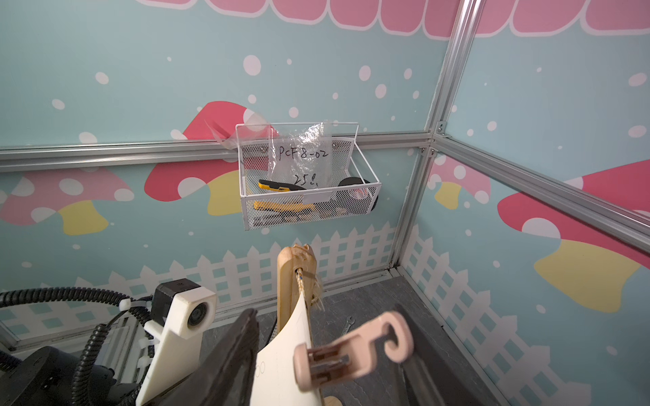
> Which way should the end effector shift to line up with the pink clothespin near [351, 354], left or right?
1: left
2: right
2: right
